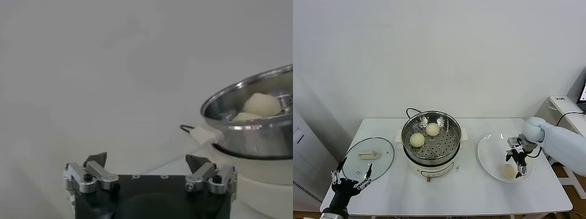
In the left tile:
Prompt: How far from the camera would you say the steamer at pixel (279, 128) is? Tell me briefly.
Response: The distance between the lens and the steamer at pixel (279, 128) is 31.5 cm.

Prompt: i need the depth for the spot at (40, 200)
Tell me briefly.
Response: The spot at (40, 200) sits 66.8 cm from the camera.

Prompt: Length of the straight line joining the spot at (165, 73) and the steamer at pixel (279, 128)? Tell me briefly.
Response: The distance of the spot at (165, 73) from the steamer at pixel (279, 128) is about 39.9 cm.

